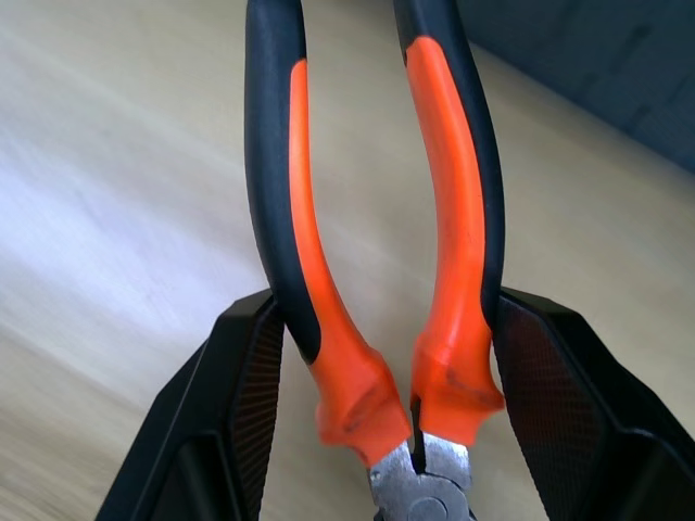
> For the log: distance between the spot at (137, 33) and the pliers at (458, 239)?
~18 cm
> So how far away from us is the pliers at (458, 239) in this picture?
~8 cm
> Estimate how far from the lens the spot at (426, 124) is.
~9 cm
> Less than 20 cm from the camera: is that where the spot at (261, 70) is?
yep
